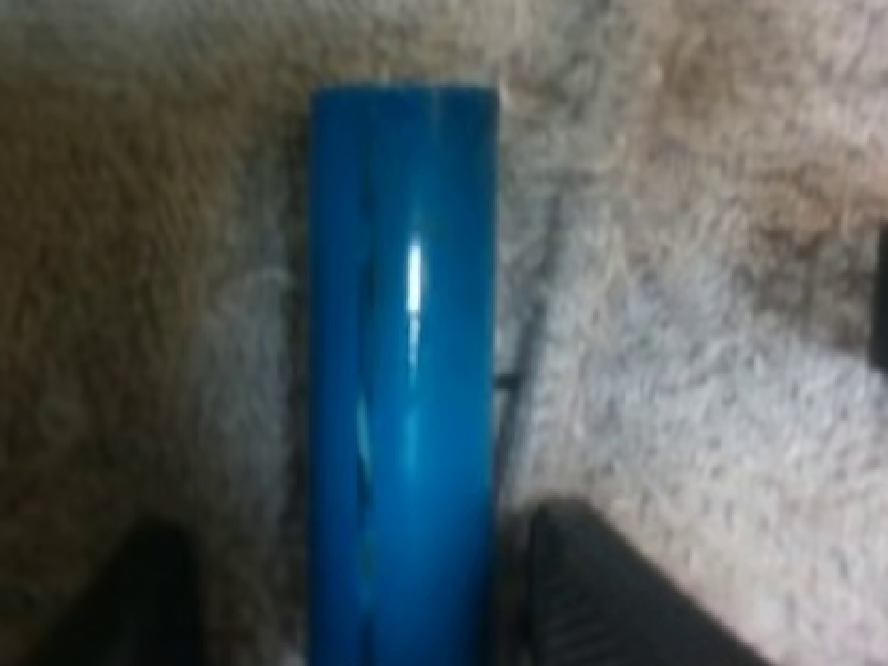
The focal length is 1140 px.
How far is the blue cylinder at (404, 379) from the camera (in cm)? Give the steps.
True size ≈ 1.6 cm
Edges: (312, 379), (492, 380)
Size in the image = sqrt((492 - 312)^2 + (380 - 379)^2) = 180 px
Depth = focal length * true size / size in the image = 1140 * 1.6 / 180 = 10.1 cm
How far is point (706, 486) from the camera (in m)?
0.112
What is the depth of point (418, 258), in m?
0.096
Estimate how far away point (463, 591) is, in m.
0.102
